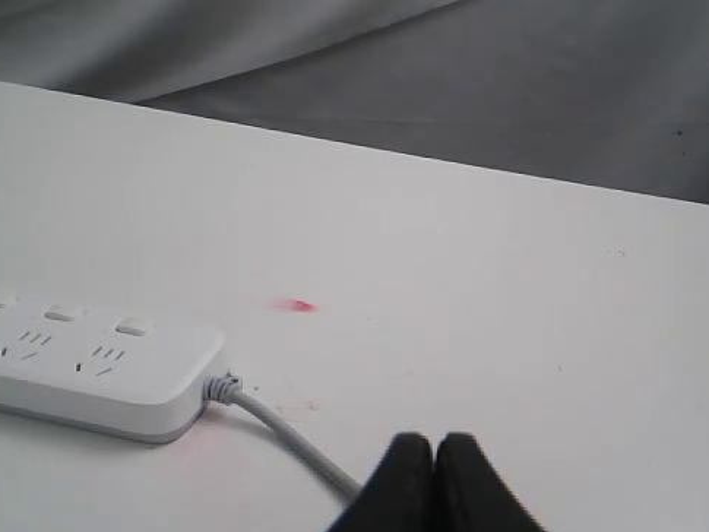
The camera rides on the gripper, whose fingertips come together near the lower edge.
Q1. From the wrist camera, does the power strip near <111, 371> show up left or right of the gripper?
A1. Left

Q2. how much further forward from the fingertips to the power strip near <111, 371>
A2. 23.2 cm

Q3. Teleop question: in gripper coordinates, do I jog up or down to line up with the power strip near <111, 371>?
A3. Down

